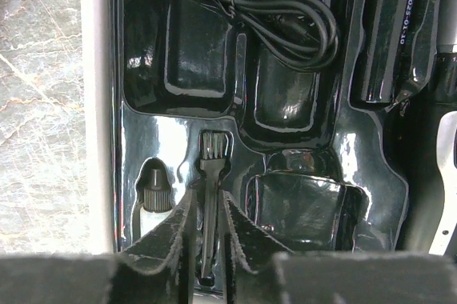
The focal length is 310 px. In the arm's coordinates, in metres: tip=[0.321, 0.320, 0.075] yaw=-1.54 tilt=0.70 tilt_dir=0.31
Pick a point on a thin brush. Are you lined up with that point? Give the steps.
Thin brush: at (214, 142)
Where the gripper would land if lowered straight down: (211, 193)
Offset right in the picture ≈ 0.001 m
Offset up in the picture ≈ 0.026 m
Picture right, in the arm's axes = (cos(yaw), sin(yaw)) = (cos(-1.54), sin(-1.54)) = (0.031, -1.000)
Picture up, in the arm's axes = (-sin(yaw), cos(yaw)) = (1.000, 0.031)
Move = offset right × picture right + offset up × picture up = 0.001 × (0.031, -1.000) + 0.026 × (1.000, 0.031) = (0.026, 0.000) m
Goal = tip + move = (0.321, 0.320) + (0.026, 0.000) = (0.347, 0.320) m
Length of the move = √(0.026² + 0.000²) = 0.026 m
Lined up (within 0.02 m)? 0.026 ≥ 0.02, so no
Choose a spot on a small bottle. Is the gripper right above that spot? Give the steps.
Small bottle: at (158, 207)
Where the gripper would land if lowered straight down: (211, 193)
Offset right in the picture ≈ -0.029 m
Offset up in the picture ≈ -0.010 m
Picture right, in the arm's axes = (cos(yaw), sin(yaw)) = (cos(-1.54), sin(-1.54)) = (0.031, -1.000)
Picture up, in the arm's axes = (-sin(yaw), cos(yaw)) = (1.000, 0.031)
Move = offset right × picture right + offset up × picture up = -0.029 × (0.031, -1.000) + (-0.010) × (1.000, 0.031) = (-0.011, 0.029) m
Goal = tip + move = (0.321, 0.320) + (-0.011, 0.029) = (0.310, 0.349) m
Length of the move = √((-0.011)² + 0.029²) = 0.031 m
Lined up (within 0.02 m)? 0.031 ≥ 0.02, so no
